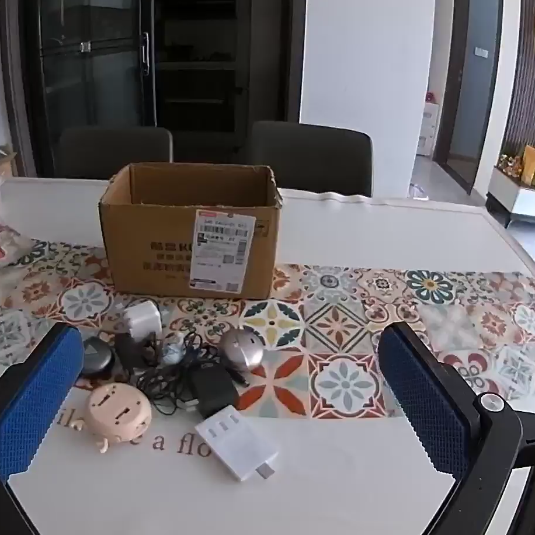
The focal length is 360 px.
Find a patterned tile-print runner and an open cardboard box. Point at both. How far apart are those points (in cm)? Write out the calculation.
Patterned tile-print runner: at (341, 345), depth ≈ 44.0 cm
Open cardboard box: at (186, 245), depth ≈ 47.2 cm
Difference in the image plane ≈ 24.3 cm
Depth difference = 47.2 − 44.0 = 3.2 cm
Straight-line distance = √(difference in the image plane² + depth difference²) = √(24.3² + 3.2²) = 24.5 cm
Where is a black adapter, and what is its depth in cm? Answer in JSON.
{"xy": [214, 389], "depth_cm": 35.3}
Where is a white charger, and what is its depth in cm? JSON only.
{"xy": [144, 317], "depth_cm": 42.6}
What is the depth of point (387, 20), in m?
1.30
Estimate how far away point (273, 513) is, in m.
0.25
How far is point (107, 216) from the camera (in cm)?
46.2
